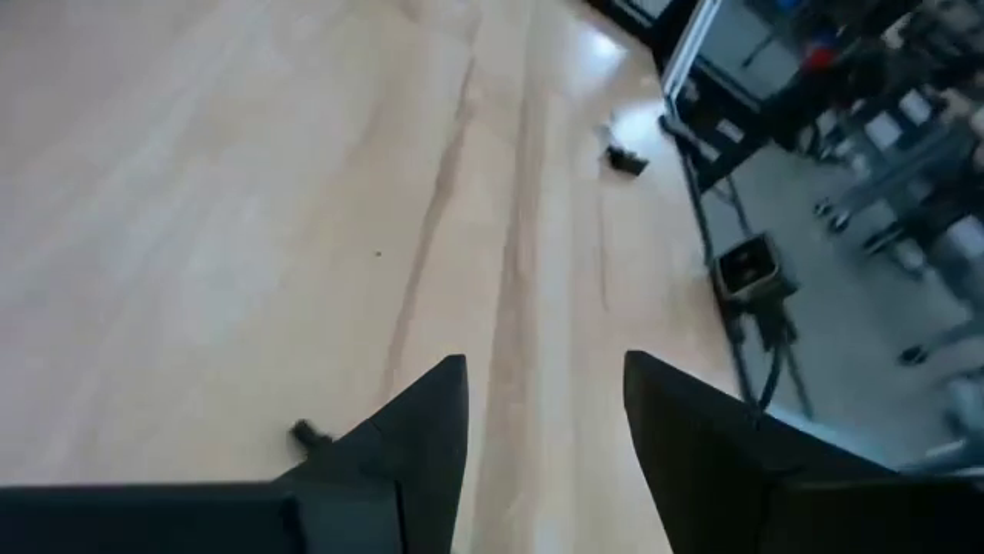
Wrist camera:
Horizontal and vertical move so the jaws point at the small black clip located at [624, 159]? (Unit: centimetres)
right 9.4, then up 1.1
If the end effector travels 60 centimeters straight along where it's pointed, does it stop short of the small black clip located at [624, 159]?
No
